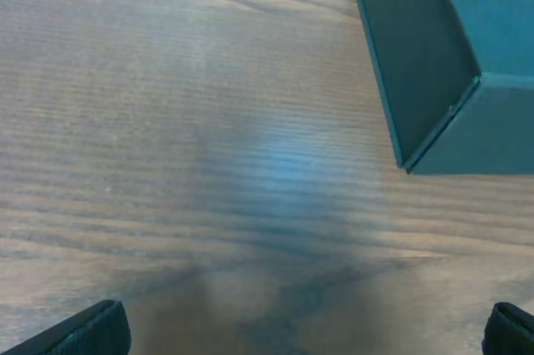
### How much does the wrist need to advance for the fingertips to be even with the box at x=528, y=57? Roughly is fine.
4 inches

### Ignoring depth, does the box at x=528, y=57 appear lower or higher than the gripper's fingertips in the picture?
higher

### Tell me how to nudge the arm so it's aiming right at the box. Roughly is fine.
right: 4 inches, up: 2 inches

